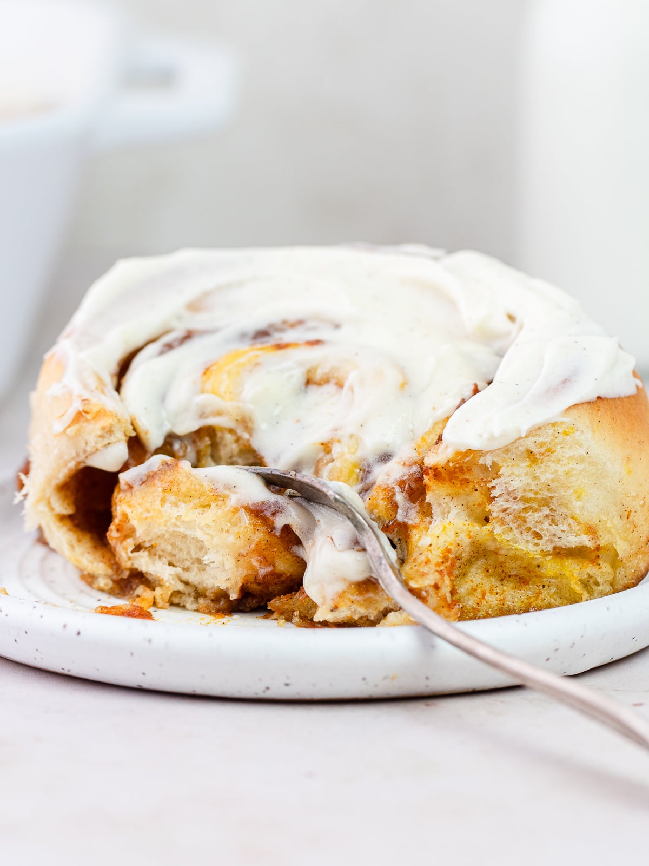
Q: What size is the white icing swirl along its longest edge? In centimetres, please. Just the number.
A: 9.2
